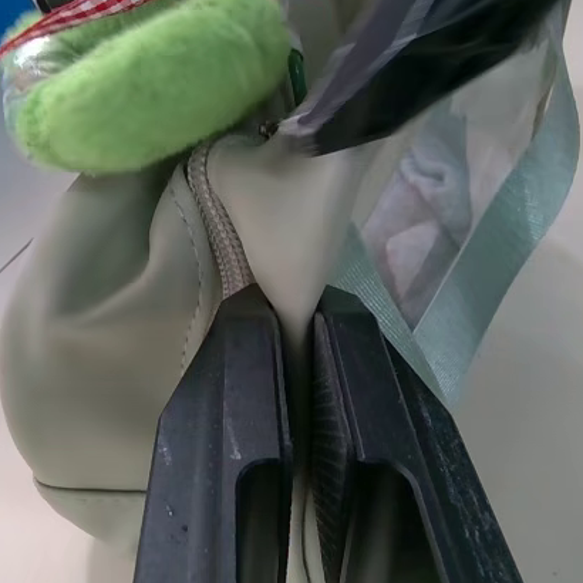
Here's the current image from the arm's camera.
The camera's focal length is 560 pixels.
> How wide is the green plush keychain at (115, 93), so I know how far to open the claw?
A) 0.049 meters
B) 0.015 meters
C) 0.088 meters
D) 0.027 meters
D) 0.027 meters
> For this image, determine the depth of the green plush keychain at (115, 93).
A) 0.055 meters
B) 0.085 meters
B) 0.085 meters
